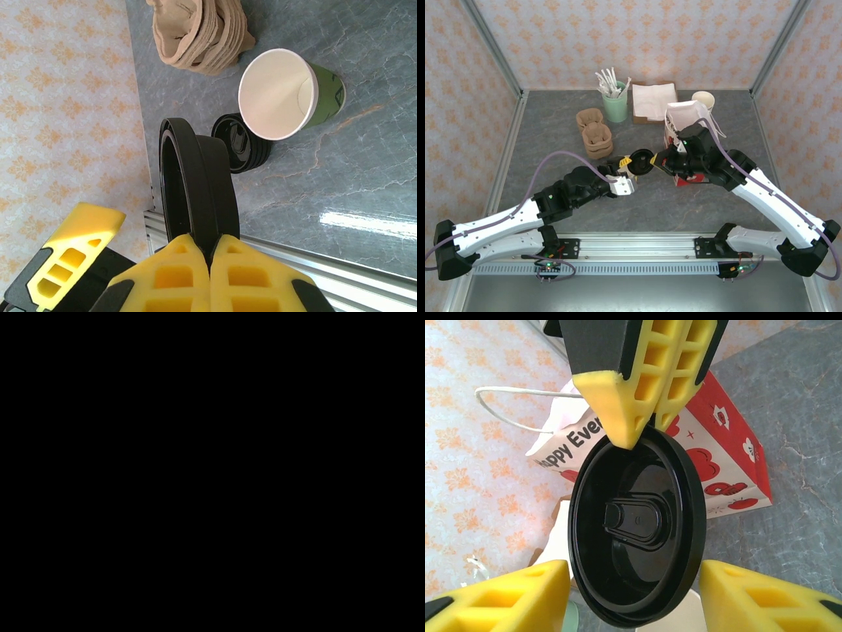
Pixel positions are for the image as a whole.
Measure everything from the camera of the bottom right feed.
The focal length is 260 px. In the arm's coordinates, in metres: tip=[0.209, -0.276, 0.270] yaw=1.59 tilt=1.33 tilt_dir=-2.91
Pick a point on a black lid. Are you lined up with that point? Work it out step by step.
Black lid: at (637, 528)
Spot straight below the gripper: (649, 580)
Error right in the image: about -0.010 m
Error up in the image: about 0.031 m
Image right, in the arm's axes = (cos(yaw), sin(yaw)) = (cos(1.59), sin(1.59)) = (-0.019, 1.000)
Image up, in the arm's axes = (-sin(yaw), cos(yaw)) = (-1.000, -0.019)
Move = error right * image right + error up * image up = -0.010 * (-0.019, 1.000) + 0.031 * (-1.000, -0.019) = (-0.031, -0.011) m
New position = tip + move = (0.209, -0.276) + (-0.031, -0.011) = (0.178, -0.287) m
Distance to move = sqrt((-0.031)^2 + (-0.011)^2) = 0.033 m
Lined up (within 0.02 m)? 0.033 >= 0.02, so no
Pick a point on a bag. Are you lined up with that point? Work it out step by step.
Bag: at (729, 449)
Spot straight below the gripper: (649, 580)
Error right in the image: about 0.022 m
Error up in the image: about 0.182 m
Image right, in the arm's axes = (cos(yaw), sin(yaw)) = (cos(1.59), sin(1.59)) = (-0.019, 1.000)
Image up, in the arm's axes = (-sin(yaw), cos(yaw)) = (-1.000, -0.019)
Move = error right * image right + error up * image up = 0.022 * (-0.019, 1.000) + 0.182 * (-1.000, -0.019) = (-0.182, 0.019) m
New position = tip + move = (0.209, -0.276) + (-0.182, 0.019) = (0.027, -0.257) m
Distance to move = sqrt((-0.182)^2 + 0.019^2) = 0.183 m
Lined up (within 0.02 m)? 0.183 >= 0.02, so no
